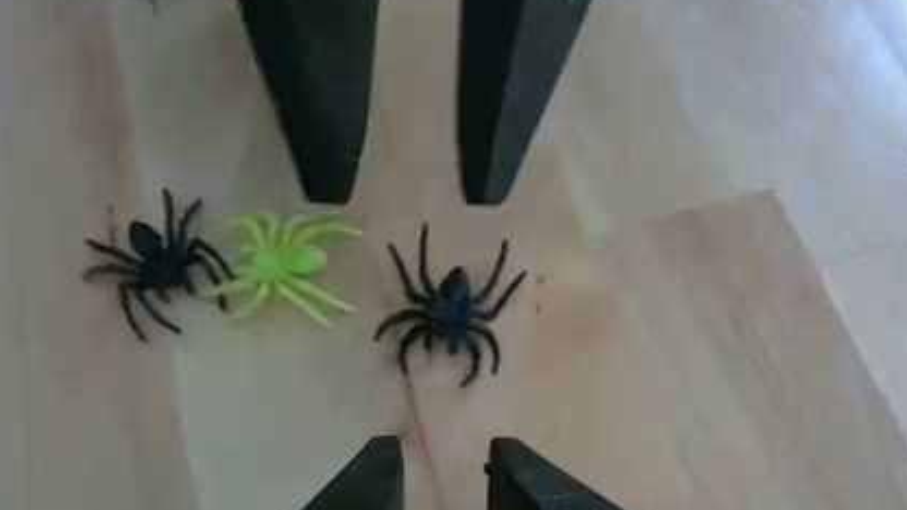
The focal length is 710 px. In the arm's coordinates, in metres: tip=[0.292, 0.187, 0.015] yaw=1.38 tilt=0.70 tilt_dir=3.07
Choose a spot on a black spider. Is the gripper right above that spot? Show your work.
Black spider: pixel (448, 314)
Spot straight below the gripper: (463, 505)
Error right in the picture ≈ -0.002 m
Error up in the picture ≈ 0.038 m
Picture right, in the arm's axes = (cos(yaw), sin(yaw)) = (cos(1.38), sin(1.38)) = (0.190, 0.982)
Picture up, in the arm's axes = (-sin(yaw), cos(yaw)) = (-0.982, 0.190)
Move = error right × picture right + error up × picture up = -0.002 × (0.190, 0.982) + 0.038 × (-0.982, 0.190) = (-0.038, 0.005) m
Target = tip + move = (0.292, 0.187) + (-0.038, 0.005) = (0.254, 0.192) m
Distance to move = √((-0.038)² + 0.005²) = 0.038 m
Lined up (within 0.02 m)? 0.038 ≥ 0.02, so no
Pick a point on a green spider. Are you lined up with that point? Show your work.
Green spider: pixel (288, 262)
Spot straight below the gripper: (463, 505)
Error right in the picture ≈ -0.035 m
Error up in the picture ≈ 0.049 m
Picture right, in the arm's axes = (cos(yaw), sin(yaw)) = (cos(1.38), sin(1.38)) = (0.190, 0.982)
Picture up, in the arm's axes = (-sin(yaw), cos(yaw)) = (-0.982, 0.190)
Move = error right × picture right + error up × picture up = -0.035 × (0.190, 0.982) + 0.049 × (-0.982, 0.190) = (-0.055, -0.025) m
Target = tip + move = (0.292, 0.187) + (-0.055, -0.025) = (0.237, 0.162) m
Distance to move = √((-0.055)² + (-0.025)²) = 0.060 m
Lined up (within 0.02 m)? 0.060 ≥ 0.02, so no
